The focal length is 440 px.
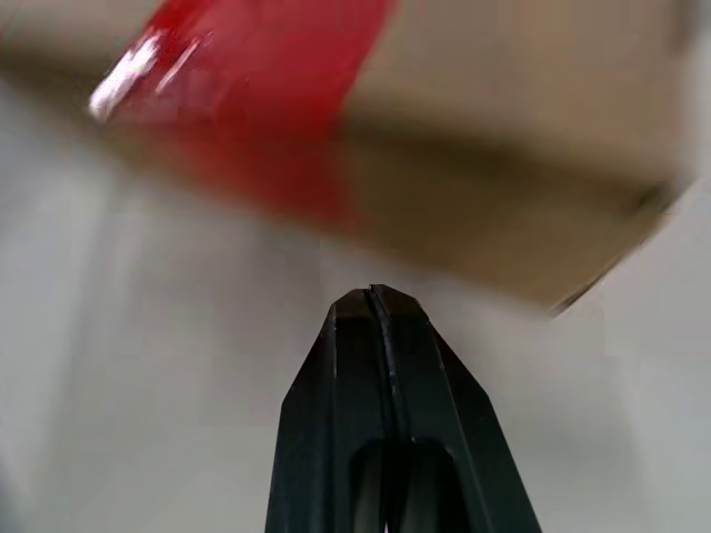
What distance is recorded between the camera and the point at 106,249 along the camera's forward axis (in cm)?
13.4

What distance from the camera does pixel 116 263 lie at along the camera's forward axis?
132 millimetres

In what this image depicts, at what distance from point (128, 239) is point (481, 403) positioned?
0.381 ft

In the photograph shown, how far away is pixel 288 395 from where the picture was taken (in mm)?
69

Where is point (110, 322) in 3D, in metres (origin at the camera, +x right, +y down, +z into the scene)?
(-0.069, 0.017, 0.125)

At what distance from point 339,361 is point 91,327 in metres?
0.094

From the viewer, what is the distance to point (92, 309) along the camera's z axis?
0.419 feet

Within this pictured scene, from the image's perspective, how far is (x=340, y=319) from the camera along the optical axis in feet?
0.246

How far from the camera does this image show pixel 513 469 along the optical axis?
2.29 inches

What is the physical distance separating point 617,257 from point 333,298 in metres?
0.059

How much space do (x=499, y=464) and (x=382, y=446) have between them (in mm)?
16

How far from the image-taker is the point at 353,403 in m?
0.060

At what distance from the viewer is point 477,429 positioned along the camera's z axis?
0.061 metres

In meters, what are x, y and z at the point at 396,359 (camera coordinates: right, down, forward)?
(0.007, 0.014, 0.065)

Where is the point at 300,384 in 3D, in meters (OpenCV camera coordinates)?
(-0.008, 0.019, 0.069)

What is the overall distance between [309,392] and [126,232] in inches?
3.90

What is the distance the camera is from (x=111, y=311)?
0.416ft
